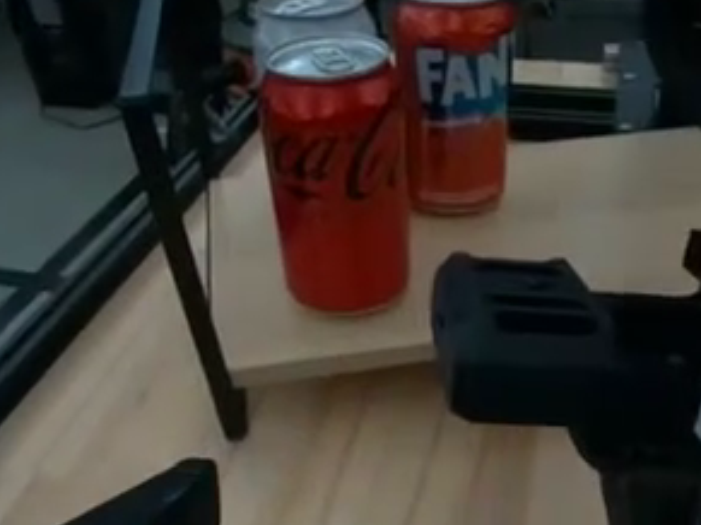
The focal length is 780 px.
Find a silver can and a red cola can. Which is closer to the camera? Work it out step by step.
Silver can: at (304, 10), depth ≈ 38.7 cm
Red cola can: at (331, 83), depth ≈ 31.9 cm
Compare the depths: 31.9 < 38.7
Closer: red cola can
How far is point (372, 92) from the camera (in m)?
0.325
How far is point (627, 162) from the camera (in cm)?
51.5
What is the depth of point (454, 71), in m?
0.407
